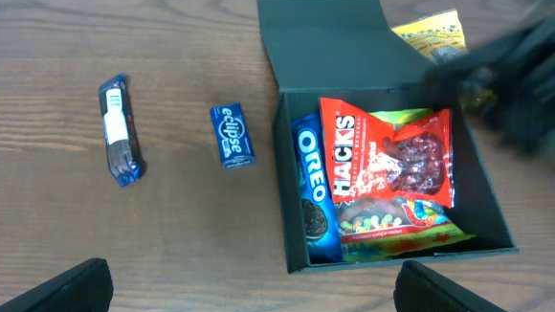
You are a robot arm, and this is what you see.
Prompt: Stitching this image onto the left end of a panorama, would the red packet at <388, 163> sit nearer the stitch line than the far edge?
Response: yes

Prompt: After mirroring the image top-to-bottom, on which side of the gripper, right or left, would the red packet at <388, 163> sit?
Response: right

